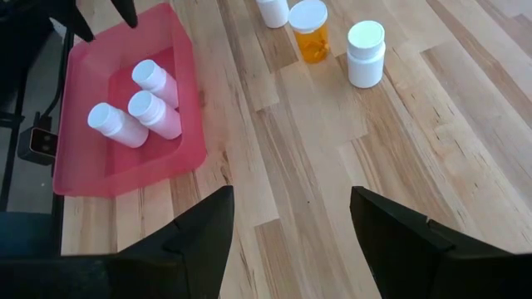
### Measure the sideways offset of the white cap at (307, 17) from the jaws. Measure in mm.
31 millimeters to the right

### Compute the distance from the fingertips to the white bottle at (119, 127). Measure in mm.
around 323 millimeters

### quick one: wrist camera frame, up or down for the fingers to point at the white cap at (307, 17)
up

